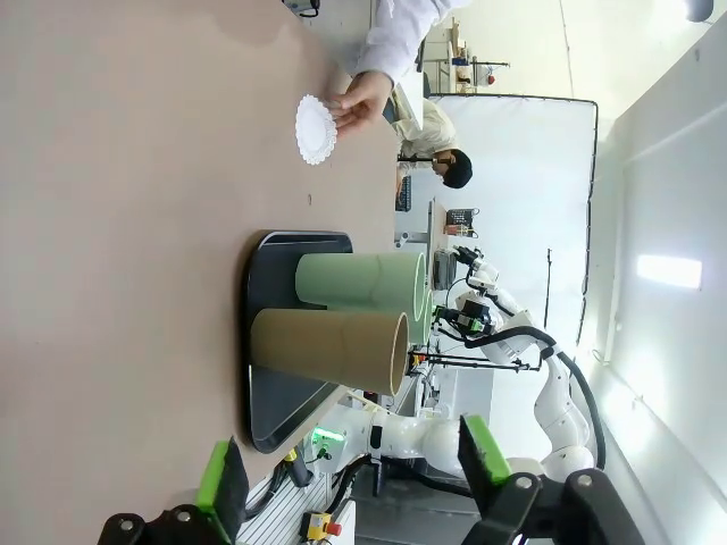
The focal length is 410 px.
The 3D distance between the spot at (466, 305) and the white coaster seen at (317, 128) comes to 62.3 cm.
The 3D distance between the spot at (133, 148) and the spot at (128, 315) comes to 11.9 cm.
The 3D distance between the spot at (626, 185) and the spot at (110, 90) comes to 436.3 cm.
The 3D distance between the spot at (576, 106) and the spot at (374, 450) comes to 335.3 cm.
